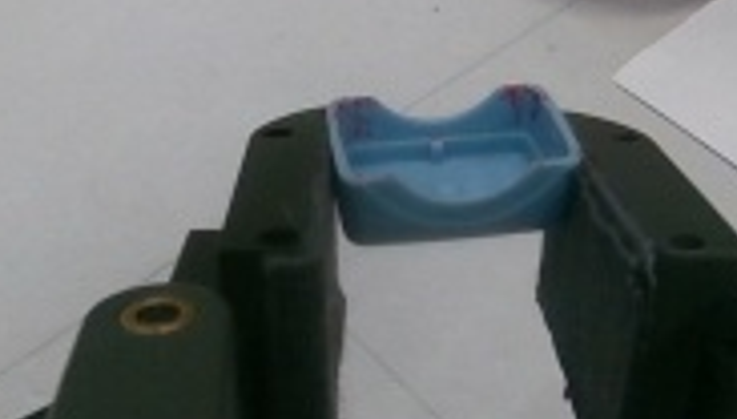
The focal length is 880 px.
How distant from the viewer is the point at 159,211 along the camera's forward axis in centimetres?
19.6

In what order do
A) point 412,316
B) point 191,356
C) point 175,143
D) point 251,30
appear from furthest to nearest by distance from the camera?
point 251,30, point 175,143, point 412,316, point 191,356

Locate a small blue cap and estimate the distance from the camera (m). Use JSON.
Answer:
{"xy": [453, 167], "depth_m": 0.087}

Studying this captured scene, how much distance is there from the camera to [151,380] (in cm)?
6.7

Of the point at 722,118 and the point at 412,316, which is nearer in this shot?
the point at 412,316

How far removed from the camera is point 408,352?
17.4cm

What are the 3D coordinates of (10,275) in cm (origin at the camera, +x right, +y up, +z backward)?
(-7.6, -1.4, -18.5)

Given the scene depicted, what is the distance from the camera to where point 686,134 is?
0.210m

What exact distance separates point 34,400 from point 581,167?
0.411 feet

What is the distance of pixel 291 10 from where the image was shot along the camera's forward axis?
0.239 metres

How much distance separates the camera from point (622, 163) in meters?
0.086

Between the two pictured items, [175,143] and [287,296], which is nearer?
[287,296]

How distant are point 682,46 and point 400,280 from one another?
0.341ft

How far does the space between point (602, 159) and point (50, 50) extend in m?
0.180

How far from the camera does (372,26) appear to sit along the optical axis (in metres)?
0.234

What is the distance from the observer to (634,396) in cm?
7.9

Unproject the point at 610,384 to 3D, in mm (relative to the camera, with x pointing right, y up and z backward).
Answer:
(23, -17, -82)

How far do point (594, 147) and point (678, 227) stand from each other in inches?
0.53
